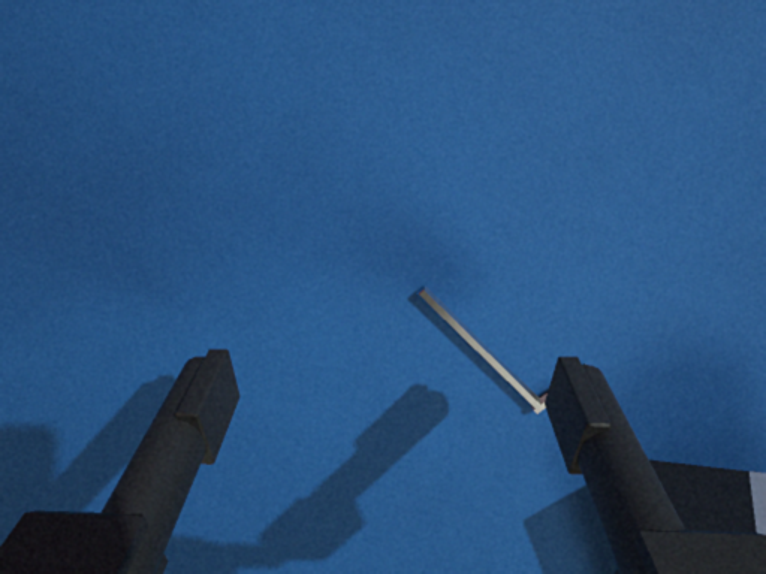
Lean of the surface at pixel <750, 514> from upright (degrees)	0
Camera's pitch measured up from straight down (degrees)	21
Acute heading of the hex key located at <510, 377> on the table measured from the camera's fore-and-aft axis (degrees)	40
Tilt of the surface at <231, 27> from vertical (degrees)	90
